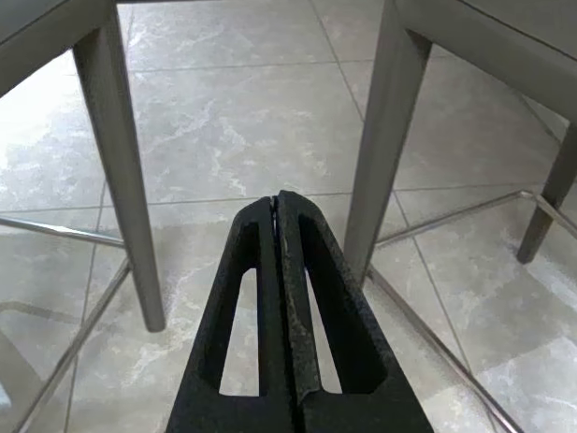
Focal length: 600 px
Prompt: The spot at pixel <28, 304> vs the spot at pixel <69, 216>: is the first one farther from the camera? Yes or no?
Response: no

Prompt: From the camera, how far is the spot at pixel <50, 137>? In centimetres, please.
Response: 136.8 cm

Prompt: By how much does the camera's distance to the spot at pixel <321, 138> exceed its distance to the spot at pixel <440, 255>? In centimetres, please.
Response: 29.2 cm

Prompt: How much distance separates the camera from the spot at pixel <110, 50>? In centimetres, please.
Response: 63.4 cm

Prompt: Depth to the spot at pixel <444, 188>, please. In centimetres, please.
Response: 127.5 cm

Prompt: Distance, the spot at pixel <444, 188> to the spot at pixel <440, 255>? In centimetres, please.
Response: 21.2 cm

